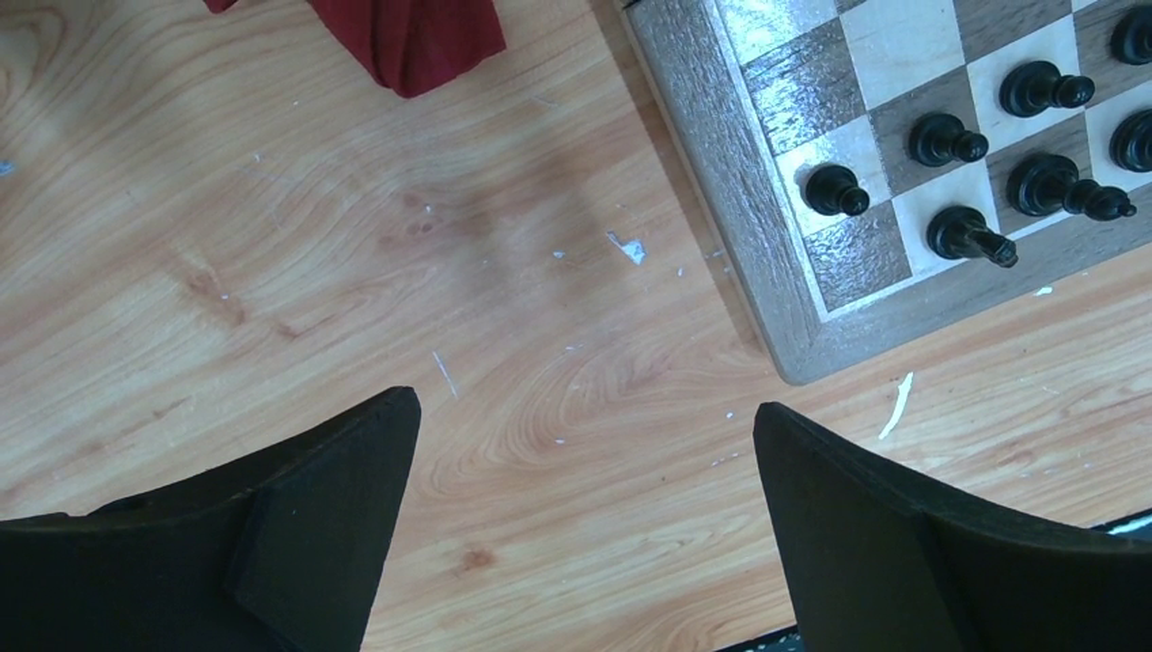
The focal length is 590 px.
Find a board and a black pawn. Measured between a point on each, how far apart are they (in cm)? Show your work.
Board: at (798, 82), depth ≈ 17.5 cm
Black pawn: at (1038, 88), depth ≈ 16.9 cm
Offset in the image plane ≈ 6.9 cm
Depth offset = 17.5 - 16.9 = 0.6 cm
Straight-line distance = sqrt(offset in the image plane^2 + depth offset^2) = sqrt(6.9^2 + 0.6^2) = 6.9 cm
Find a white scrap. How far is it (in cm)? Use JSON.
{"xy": [905, 386], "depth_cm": 25.0}
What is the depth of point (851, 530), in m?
0.093
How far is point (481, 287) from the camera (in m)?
0.231
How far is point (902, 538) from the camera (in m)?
0.078
